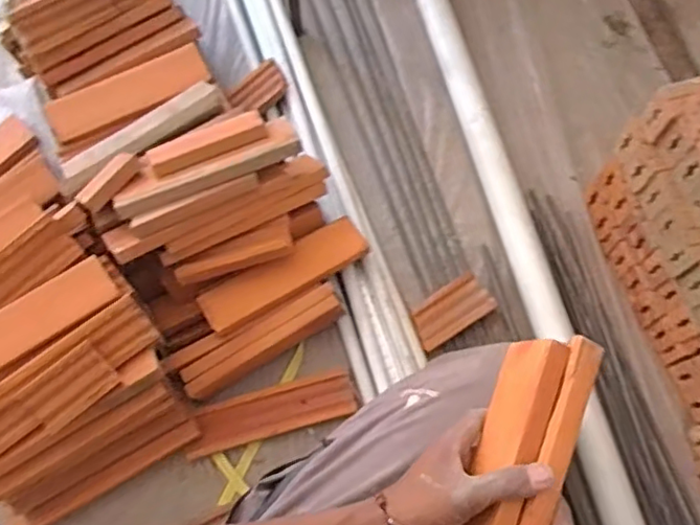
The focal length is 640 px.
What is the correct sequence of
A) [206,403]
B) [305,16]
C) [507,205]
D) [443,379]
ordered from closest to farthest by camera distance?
[443,379] < [206,403] < [507,205] < [305,16]

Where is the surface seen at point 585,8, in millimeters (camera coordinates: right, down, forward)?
(393, -423, 1061)

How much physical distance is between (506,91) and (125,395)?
732mm

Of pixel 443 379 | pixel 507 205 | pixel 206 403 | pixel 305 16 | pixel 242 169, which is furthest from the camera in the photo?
pixel 305 16

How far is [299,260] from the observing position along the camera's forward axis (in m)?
0.843

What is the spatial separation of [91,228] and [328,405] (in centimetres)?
38.0

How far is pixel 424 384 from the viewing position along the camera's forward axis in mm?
683

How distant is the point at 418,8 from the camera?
105.1 cm

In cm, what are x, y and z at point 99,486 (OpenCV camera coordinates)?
(-31.8, 28.5, 80.8)

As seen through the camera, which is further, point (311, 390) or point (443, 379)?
point (311, 390)

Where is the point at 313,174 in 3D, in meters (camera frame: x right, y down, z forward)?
(-0.048, -0.115, 0.830)

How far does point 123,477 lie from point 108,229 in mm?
317

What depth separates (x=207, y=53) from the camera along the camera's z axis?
3.532 ft

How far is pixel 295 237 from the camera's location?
851mm

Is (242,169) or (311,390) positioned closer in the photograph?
(242,169)

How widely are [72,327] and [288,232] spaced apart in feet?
0.939

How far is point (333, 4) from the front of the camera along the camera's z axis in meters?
1.095

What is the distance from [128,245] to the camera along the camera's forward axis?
74.0 cm

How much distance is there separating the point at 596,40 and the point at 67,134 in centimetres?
83.6

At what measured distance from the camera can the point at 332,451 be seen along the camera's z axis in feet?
2.032

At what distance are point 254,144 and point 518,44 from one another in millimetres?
518

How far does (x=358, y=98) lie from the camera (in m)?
1.033

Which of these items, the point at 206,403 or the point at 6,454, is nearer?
the point at 6,454
